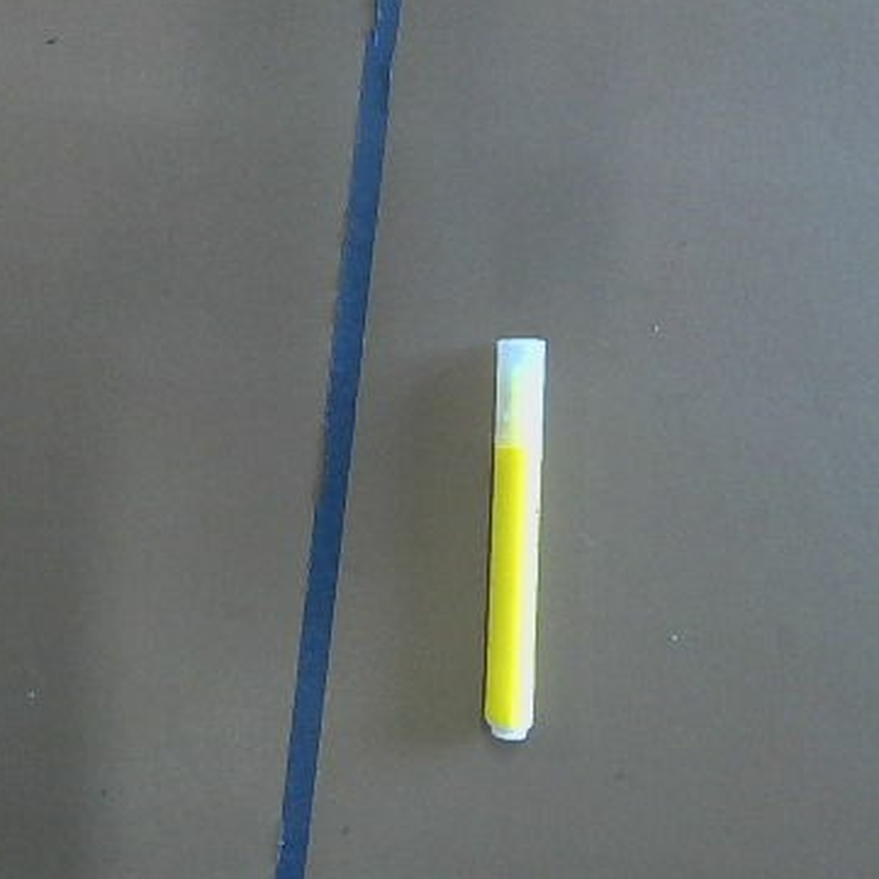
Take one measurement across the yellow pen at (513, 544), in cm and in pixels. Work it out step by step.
Actual size: about 13.2 cm
Endpoints: (508, 739), (520, 340)
Size in pixels = sqrt((520 - 508)^2 + (739 - 340)^2) = 399 px
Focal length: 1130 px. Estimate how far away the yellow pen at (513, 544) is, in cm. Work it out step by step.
Distance = focal length * actual size / size in pixels = 1130 * 13.2 / 399 = 37.4 cm
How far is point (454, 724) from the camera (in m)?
0.38
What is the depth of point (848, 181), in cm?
37.8
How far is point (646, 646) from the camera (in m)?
0.38
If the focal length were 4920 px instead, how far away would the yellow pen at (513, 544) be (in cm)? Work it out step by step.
Distance = focal length * actual size / size in pixels = 4920 * 13.2 / 399 = 162.8 cm
